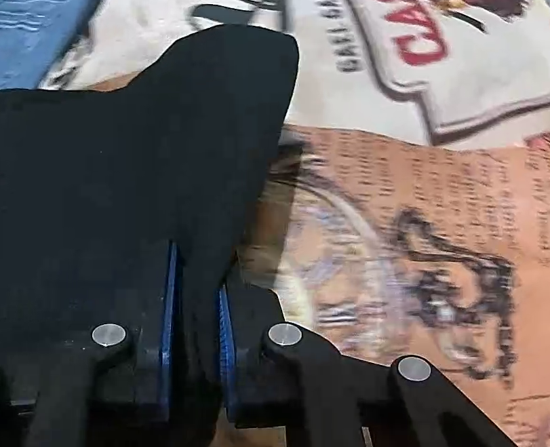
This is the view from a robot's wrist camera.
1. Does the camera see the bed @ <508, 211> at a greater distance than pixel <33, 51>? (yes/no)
no
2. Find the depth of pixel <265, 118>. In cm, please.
13.3 cm or so.
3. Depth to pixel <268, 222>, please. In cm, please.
Its depth is about 17.3 cm.
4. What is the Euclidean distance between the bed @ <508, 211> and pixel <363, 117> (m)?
approx 0.101 m
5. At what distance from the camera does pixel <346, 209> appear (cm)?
Pixel <346, 209> sits about 17.4 cm away.
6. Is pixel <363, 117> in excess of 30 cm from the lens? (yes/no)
no
